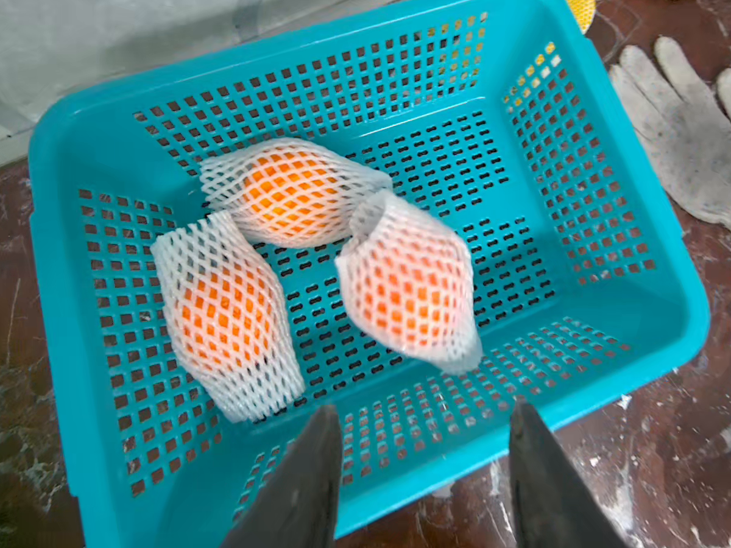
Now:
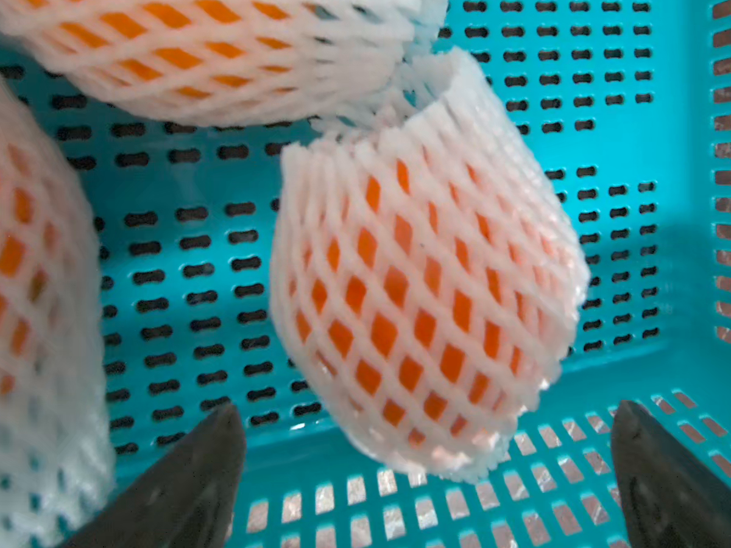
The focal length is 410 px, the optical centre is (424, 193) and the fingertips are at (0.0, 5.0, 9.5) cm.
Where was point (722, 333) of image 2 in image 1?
[579, 281]
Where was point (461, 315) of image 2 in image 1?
[420, 294]
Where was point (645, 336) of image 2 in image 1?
[547, 297]
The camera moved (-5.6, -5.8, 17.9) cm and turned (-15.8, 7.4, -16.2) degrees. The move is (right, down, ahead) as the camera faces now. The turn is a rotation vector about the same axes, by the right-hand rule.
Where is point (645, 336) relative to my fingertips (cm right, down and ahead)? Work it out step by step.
In image 1: (547, 297)
Lens distortion: small
Corrected for the turn = (547, 297) rotated by (15.8, -7.4, 16.2) degrees = (472, 203)
Disparity in x = 472 − 645 = -173 px
Pixels from centre = 472 − 424 = 48 px
Depth = (focal length × move right − pixels from centre × move ahead) / disparity = (410 × (-5.6) − 48 × 17.9) / (-173) = (-2296 − 859.2) / (-173) = -3155.2 / (-173) = 18.2 cm
Right of the camera ≈ 9.8 cm
Down from the camera ≈ 6.0 cm
Offset = (right, down, depth) − fingertips = (9.8, 6.0, 18.2) − (0.0, 5.0, 9.5) = (9.8, 1.0, 8.7) cm
Would the fingertips close on that exact spot? no
